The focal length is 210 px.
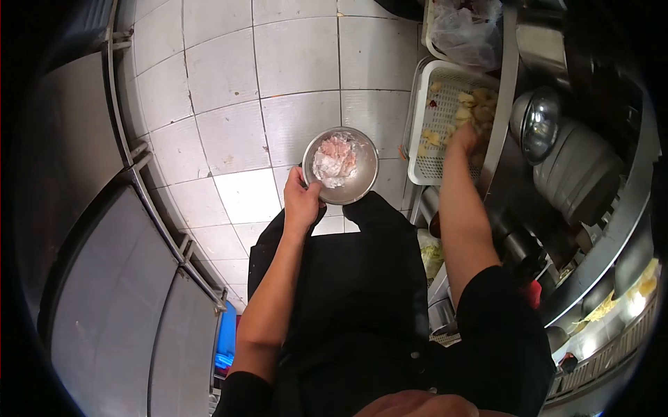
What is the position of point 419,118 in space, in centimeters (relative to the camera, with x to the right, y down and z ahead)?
(18.4, -22.2, 45.6)

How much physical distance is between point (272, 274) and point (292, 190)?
0.535ft

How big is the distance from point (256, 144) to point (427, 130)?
65.6 cm

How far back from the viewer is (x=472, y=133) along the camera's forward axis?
1.531ft

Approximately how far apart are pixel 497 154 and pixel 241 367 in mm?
614

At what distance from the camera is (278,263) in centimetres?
37.2

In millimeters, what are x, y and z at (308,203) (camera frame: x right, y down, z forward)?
(-60, -13, 380)

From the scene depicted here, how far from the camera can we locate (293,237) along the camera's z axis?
0.376 meters

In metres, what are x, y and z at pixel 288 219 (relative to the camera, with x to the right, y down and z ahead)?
(-0.099, 0.015, 0.386)

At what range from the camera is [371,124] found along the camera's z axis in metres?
0.813

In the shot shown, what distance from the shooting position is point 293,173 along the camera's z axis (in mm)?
405

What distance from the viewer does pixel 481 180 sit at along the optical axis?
407mm

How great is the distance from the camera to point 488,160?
0.372 m

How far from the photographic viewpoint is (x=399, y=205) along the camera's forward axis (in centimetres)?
112.4

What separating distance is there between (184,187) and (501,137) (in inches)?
49.62

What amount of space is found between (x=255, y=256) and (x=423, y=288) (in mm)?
428

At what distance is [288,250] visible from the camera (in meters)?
0.374

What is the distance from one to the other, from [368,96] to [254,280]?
741 mm
